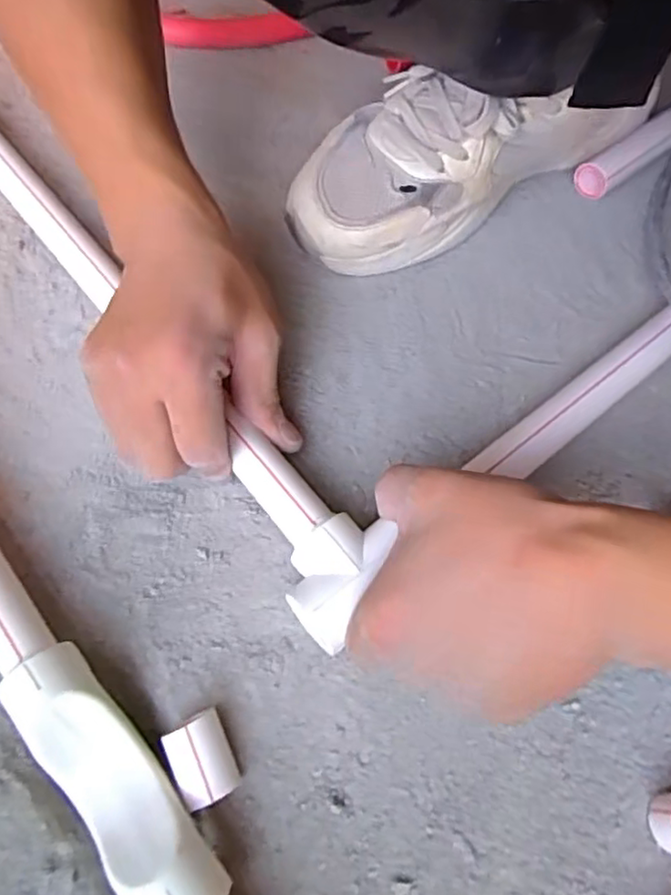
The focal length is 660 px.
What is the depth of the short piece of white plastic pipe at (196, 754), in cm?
28.6
